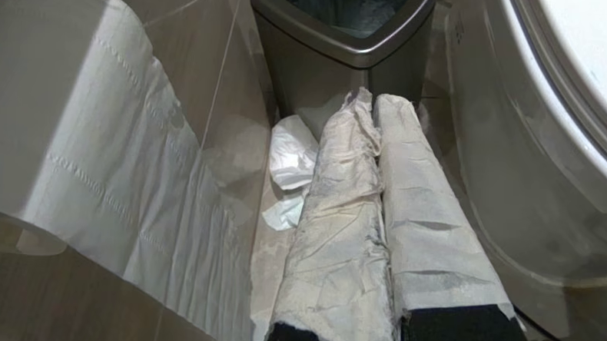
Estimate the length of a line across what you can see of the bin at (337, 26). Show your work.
True size ≈ 24.4 cm
Opposite edges: (263, 47), (434, 1)
Size in pixels = √((434 - 263)² + (47 - 1)²) = 177 px
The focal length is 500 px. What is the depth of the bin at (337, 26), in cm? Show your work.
Distance from the camera = focal length · true size / size in pixels = 500 · 24.4 / 177 = 68.9 cm
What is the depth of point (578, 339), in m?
0.696
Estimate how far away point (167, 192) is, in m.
0.278
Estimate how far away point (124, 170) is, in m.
0.227
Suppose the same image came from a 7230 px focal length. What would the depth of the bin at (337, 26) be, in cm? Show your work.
Distance from the camera = focal length · true size / size in pixels = 7230 · 24.4 / 177 = 996.7 cm
